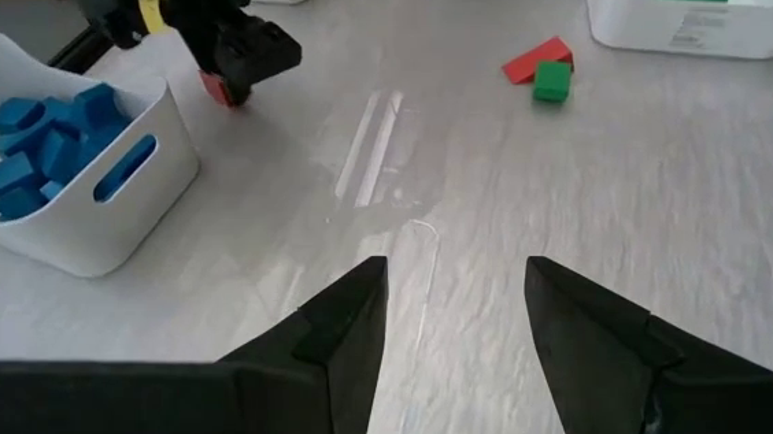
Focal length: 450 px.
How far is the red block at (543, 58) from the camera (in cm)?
41.0
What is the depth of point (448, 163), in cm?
36.4
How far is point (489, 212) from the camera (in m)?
0.334
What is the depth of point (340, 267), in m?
0.311
